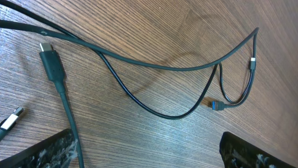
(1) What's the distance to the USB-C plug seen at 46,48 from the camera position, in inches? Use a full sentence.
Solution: The distance from the camera to the USB-C plug seen at 46,48 is 5 in.
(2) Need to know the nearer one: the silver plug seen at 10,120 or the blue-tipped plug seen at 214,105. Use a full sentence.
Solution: Looking at the silver plug seen at 10,120 and the blue-tipped plug seen at 214,105, the camera sits closer to the silver plug.
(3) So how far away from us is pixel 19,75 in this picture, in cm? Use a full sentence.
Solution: Pixel 19,75 is at a depth of 12 cm.
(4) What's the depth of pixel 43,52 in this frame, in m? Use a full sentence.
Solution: From where the picture was taken, pixel 43,52 is about 0.12 m away.
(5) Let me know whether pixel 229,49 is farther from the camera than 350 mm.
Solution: No
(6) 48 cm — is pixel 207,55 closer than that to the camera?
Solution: Yes
